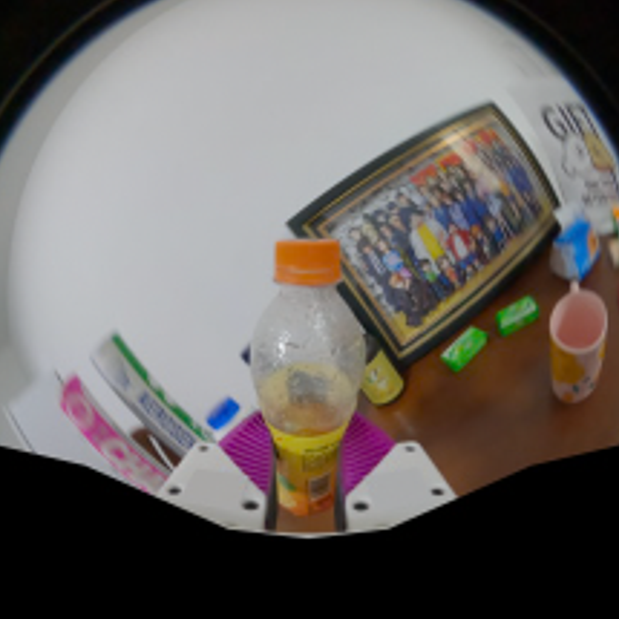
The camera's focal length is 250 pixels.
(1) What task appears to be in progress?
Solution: Grasping a plastic bottle
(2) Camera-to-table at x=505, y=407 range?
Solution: 230 millimetres
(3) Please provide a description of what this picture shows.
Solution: A gripper is positioned around an orange-capped plastic bottle on a brown table, with a framed group photograph, a pink cup, small green packets and other items nearby against a pale wall.
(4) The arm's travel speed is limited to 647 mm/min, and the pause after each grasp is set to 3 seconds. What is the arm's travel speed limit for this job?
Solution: 647 mm/min
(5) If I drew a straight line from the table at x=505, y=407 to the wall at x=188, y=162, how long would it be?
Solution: 728 millimetres
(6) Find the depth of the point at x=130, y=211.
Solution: 474 millimetres
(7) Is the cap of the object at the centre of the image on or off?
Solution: On
